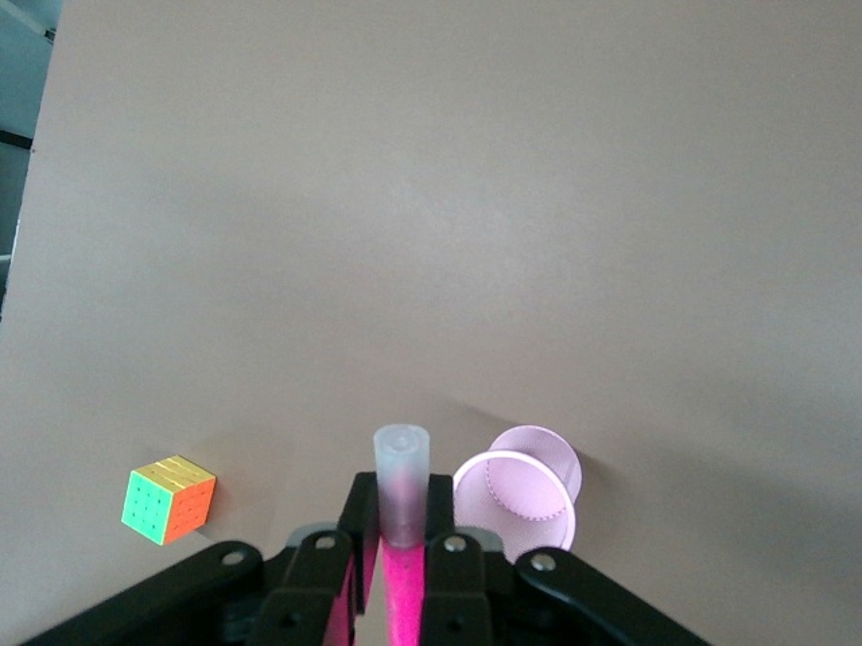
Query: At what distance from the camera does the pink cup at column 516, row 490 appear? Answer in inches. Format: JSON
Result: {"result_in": 17.6}
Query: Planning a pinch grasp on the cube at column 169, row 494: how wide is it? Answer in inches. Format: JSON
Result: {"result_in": 3.2}
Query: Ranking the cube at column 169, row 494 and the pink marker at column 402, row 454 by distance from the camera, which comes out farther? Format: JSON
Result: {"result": "cube"}
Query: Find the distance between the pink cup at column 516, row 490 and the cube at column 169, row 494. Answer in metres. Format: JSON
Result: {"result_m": 0.343}
